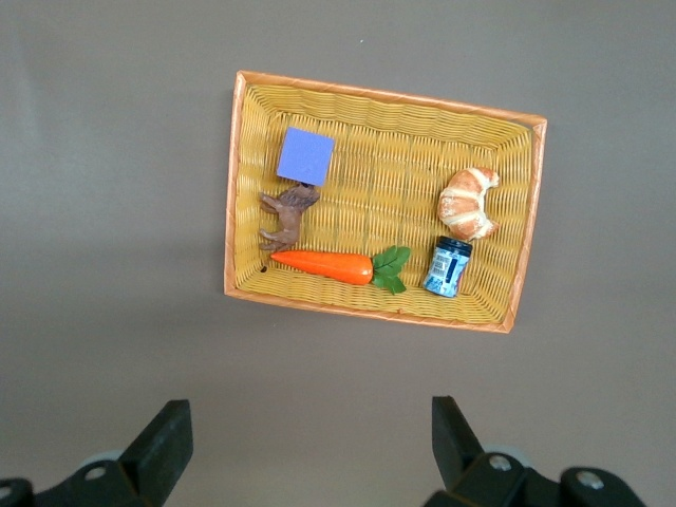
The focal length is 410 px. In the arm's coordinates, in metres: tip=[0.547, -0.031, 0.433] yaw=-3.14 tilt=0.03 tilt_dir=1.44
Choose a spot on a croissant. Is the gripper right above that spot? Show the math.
Croissant: at (469, 203)
Going straight down, the gripper lands at: (330, 254)
Error right in the picture ~ 0.184 m
Error up in the picture ~ 0.069 m
Picture right, in the arm's axes = (cos(yaw), sin(yaw)) = (cos(-3.14), sin(-3.14)) = (-1.000, -0.002)
Picture up, in the arm's axes = (-sin(yaw), cos(yaw)) = (0.002, -1.000)
Move = error right * picture right + error up * picture up = 0.184 * (-1.000, -0.002) + 0.069 * (0.002, -1.000) = (-0.184, -0.069) m
Goal = tip + move = (0.547, -0.031) + (-0.184, -0.069) = (0.363, -0.100) m
Length of the move = sqrt((-0.184)**2 + (-0.069)**2) = 0.197 m
Lined up (within 0.02 m)? 0.197 >= 0.02, so no
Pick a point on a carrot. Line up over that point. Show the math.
Carrot: at (326, 265)
Going straight down, the gripper lands at: (330, 254)
Error right in the picture ~ -0.005 m
Error up in the picture ~ -0.015 m
Picture right, in the arm's axes = (cos(yaw), sin(yaw)) = (cos(-3.14), sin(-3.14)) = (-1.000, -0.002)
Picture up, in the arm's axes = (-sin(yaw), cos(yaw)) = (0.002, -1.000)
Move = error right * picture right + error up * picture up = -0.005 * (-1.000, -0.002) + (-0.015) * (0.002, -1.000) = (0.005, 0.015) m
Goal = tip + move = (0.547, -0.031) + (0.005, 0.015) = (0.552, -0.016) m
Length of the move = sqrt(0.005**2 + 0.015**2) = 0.016 m
Lined up to begin with (within 0.02 m)? 0.016 < 0.02, so yes
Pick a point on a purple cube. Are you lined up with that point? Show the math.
Purple cube: at (305, 156)
Going straight down, the gripper lands at: (330, 254)
Error right in the picture ~ -0.028 m
Error up in the picture ~ 0.129 m
Picture right, in the arm's axes = (cos(yaw), sin(yaw)) = (cos(-3.14), sin(-3.14)) = (-1.000, -0.002)
Picture up, in the arm's axes = (-sin(yaw), cos(yaw)) = (0.002, -1.000)
Move = error right * picture right + error up * picture up = -0.028 * (-1.000, -0.002) + 0.129 * (0.002, -1.000) = (0.028, -0.129) m
Goal = tip + move = (0.547, -0.031) + (0.028, -0.129) = (0.575, -0.160) m
Length of the move = sqrt(0.028**2 + (-0.129)**2) = 0.132 m
Lined up (within 0.02 m)? 0.132 >= 0.02, so no
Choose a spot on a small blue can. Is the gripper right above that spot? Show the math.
Small blue can: at (448, 266)
Going straight down, the gripper lands at: (330, 254)
Error right in the picture ~ 0.159 m
Error up in the picture ~ -0.015 m
Picture right, in the arm's axes = (cos(yaw), sin(yaw)) = (cos(-3.14), sin(-3.14)) = (-1.000, -0.002)
Picture up, in the arm's axes = (-sin(yaw), cos(yaw)) = (0.002, -1.000)
Move = error right * picture right + error up * picture up = 0.159 * (-1.000, -0.002) + (-0.015) * (0.002, -1.000) = (-0.159, 0.015) m
Goal = tip + move = (0.547, -0.031) + (-0.159, 0.015) = (0.388, -0.016) m
Length of the move = sqrt((-0.159)**2 + 0.015**2) = 0.160 m
Lined up (within 0.02 m)? 0.160 >= 0.02, so no
